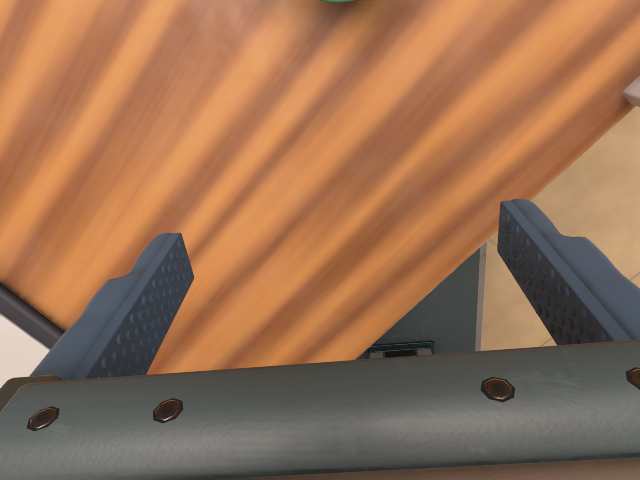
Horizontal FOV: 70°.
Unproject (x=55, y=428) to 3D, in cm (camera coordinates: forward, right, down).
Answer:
(7.1, -4.1, 2.9)

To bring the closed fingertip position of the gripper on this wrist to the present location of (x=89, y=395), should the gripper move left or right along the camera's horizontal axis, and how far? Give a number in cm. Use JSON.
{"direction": "left", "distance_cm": 4.5}

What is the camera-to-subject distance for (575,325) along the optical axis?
106 mm

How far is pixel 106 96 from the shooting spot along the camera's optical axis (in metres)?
0.341

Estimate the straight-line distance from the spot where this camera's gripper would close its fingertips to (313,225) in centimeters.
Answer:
22.4

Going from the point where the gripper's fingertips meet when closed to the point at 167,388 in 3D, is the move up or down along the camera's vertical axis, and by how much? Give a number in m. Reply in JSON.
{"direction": "down", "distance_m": 0.024}

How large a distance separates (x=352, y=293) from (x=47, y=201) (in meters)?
0.273

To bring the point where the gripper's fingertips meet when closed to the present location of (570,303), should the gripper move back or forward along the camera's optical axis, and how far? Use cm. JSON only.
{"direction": "back", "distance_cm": 5.5}

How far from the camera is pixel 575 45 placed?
0.316 meters

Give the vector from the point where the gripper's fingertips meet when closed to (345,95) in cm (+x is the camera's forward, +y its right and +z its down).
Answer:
(17.2, 1.2, -10.7)

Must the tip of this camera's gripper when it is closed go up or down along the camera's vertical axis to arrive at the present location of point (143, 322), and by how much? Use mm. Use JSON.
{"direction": "down", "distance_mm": 23}

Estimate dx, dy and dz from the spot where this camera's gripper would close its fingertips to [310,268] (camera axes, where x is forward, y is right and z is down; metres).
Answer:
(0.243, -0.015, 0.025)

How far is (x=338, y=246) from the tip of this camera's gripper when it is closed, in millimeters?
232

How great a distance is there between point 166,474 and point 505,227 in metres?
0.124

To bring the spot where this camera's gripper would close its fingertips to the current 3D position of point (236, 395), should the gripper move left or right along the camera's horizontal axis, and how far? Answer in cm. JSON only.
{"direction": "left", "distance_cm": 2.0}

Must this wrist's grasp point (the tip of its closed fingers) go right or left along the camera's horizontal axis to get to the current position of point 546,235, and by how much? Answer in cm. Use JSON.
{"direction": "right", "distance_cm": 5.7}

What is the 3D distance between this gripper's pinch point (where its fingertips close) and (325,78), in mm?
204

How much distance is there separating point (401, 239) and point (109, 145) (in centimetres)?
24.8

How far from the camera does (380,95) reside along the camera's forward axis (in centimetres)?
33.5

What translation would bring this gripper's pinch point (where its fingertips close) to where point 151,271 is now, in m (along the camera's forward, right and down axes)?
(-0.024, -0.058, 0.009)
